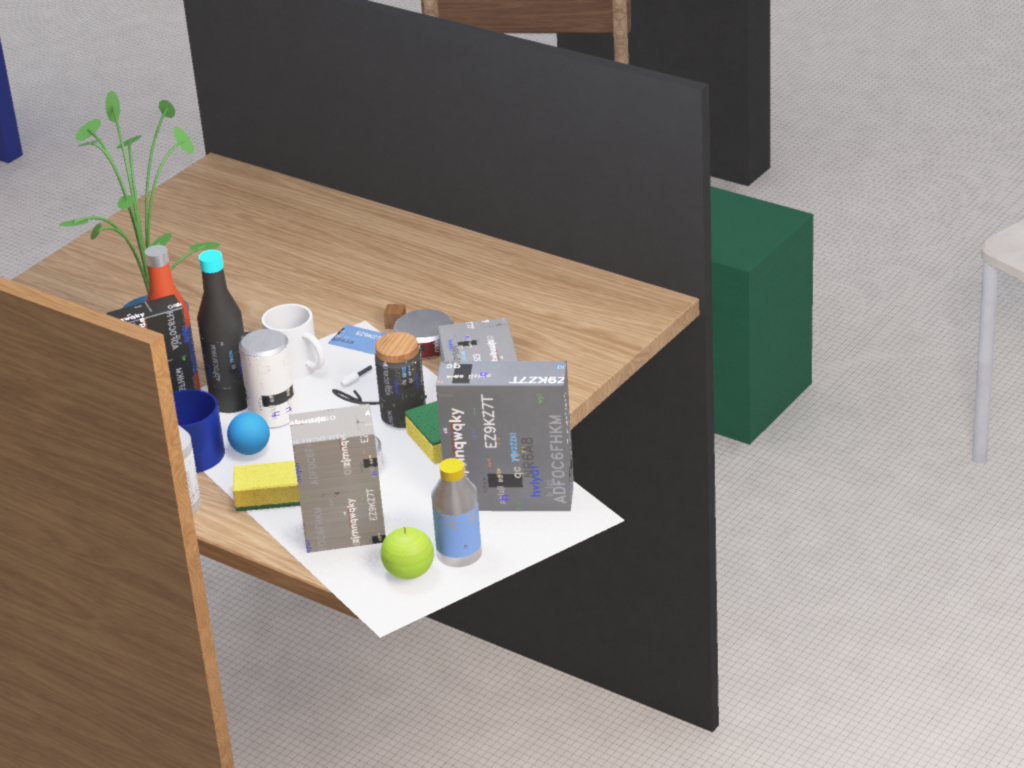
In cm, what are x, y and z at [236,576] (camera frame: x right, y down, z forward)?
(-49.4, 34.5, 431.8)

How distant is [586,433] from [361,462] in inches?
33.11

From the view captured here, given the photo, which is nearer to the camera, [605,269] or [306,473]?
[306,473]

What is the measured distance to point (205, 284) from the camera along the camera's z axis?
318.3cm

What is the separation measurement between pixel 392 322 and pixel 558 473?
513mm

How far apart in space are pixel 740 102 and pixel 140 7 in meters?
1.901

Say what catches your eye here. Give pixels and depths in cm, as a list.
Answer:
- mug (297, 336): 329.9 cm
- block (393, 314): 341.6 cm

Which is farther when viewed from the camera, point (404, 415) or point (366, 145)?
point (366, 145)

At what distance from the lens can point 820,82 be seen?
580.2 centimetres

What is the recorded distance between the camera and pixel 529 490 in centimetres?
302.9

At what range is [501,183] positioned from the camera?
3567mm

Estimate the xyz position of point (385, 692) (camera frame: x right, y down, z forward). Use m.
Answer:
(-0.212, 0.516, 4.030)

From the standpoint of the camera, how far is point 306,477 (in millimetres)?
2940

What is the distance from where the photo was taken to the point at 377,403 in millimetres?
3268

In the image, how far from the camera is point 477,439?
9.816 feet

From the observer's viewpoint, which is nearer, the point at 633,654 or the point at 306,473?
the point at 306,473

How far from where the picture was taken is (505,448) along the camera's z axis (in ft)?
9.828

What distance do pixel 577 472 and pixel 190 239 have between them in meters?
0.702
